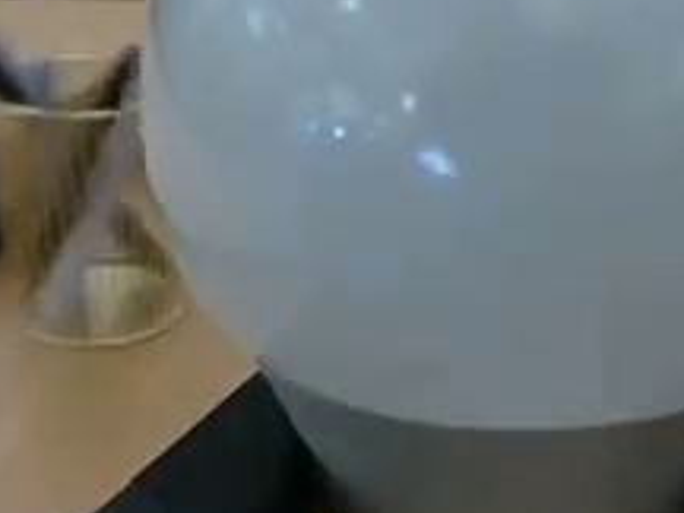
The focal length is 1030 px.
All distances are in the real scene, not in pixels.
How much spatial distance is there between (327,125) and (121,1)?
3.108 ft

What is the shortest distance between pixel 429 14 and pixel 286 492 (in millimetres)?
37

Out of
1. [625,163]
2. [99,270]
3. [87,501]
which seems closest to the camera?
[625,163]

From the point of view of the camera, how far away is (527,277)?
6.1 centimetres

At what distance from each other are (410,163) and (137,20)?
87.8cm

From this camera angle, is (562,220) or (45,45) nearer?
(562,220)

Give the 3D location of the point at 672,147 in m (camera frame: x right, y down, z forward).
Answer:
(0.019, -0.006, 0.059)

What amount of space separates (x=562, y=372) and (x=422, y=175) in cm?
1.6

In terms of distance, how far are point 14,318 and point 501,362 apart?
41.6 centimetres

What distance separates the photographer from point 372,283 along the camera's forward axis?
2.49 inches

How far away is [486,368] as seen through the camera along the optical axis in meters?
0.06

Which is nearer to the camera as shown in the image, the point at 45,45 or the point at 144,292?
the point at 144,292

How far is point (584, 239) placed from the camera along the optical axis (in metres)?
0.06

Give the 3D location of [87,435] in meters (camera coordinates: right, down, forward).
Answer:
(-0.091, 0.064, 0.378)

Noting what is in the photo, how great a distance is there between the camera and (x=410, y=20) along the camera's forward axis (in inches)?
2.33

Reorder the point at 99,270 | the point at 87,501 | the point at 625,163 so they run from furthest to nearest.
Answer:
the point at 99,270
the point at 87,501
the point at 625,163

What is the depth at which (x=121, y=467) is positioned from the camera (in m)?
0.36

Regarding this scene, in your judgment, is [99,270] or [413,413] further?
[99,270]

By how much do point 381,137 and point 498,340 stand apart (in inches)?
0.57

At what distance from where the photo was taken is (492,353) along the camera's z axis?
0.208 feet

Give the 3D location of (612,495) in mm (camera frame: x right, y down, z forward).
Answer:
(20, 17, 73)

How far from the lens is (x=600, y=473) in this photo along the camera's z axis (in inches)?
2.77

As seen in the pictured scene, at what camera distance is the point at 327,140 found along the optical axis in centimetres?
6.2
